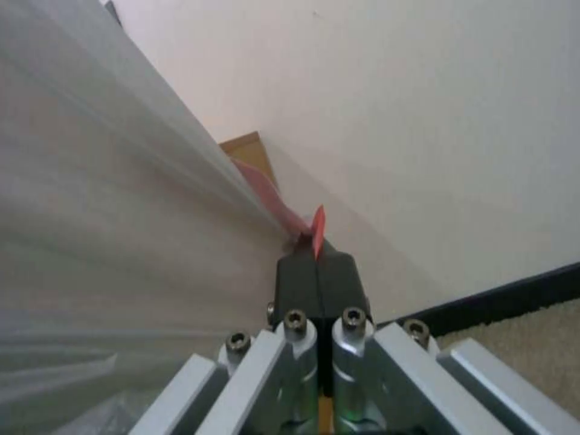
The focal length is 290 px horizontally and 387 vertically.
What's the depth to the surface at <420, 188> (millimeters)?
Maybe 561 millimeters.
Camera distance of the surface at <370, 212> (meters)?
0.596 meters from the camera.
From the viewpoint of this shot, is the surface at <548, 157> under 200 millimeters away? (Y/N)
N.
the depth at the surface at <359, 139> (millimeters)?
It's roughly 568 millimeters from the lens.
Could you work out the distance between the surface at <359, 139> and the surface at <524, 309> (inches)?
The distance is about 15.7 inches.
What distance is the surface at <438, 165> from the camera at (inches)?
That's 21.4 inches.
